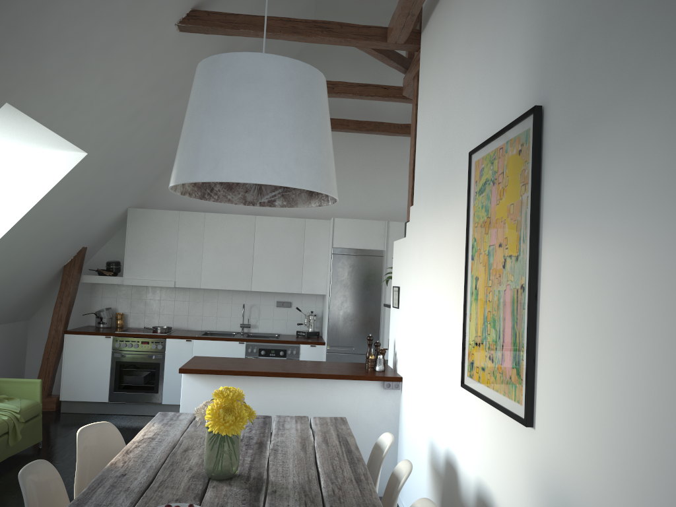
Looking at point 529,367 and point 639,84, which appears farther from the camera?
point 529,367

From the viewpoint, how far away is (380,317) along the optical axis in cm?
679

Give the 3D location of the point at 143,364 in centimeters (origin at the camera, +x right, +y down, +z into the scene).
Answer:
(-218, 124, 658)

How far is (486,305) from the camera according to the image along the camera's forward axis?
8.56ft

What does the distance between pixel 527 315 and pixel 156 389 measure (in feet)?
17.6

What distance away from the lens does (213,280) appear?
6.96 meters

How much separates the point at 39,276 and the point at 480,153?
17.3 feet

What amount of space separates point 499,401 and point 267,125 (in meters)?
1.44

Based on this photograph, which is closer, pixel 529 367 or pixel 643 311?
pixel 643 311

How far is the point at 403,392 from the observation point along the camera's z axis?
4406mm

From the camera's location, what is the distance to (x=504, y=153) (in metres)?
2.48

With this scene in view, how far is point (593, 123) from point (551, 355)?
78cm

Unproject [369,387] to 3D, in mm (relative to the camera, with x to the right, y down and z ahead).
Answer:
(241, 1026, 4495)

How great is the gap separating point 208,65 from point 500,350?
64.1 inches

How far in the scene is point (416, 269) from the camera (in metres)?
4.19

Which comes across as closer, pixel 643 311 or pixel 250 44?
pixel 643 311

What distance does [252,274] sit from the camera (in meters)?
7.00

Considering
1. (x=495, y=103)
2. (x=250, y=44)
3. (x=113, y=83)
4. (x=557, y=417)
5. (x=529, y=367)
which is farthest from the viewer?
(x=250, y=44)

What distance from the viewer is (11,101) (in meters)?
3.55

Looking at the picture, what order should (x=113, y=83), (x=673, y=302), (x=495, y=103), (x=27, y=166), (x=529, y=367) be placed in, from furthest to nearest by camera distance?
(x=27, y=166)
(x=113, y=83)
(x=495, y=103)
(x=529, y=367)
(x=673, y=302)

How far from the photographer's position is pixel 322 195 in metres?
2.63

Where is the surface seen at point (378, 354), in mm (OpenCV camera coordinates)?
(334, 829, 4820)

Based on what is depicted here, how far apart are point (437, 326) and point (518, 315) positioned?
1314mm
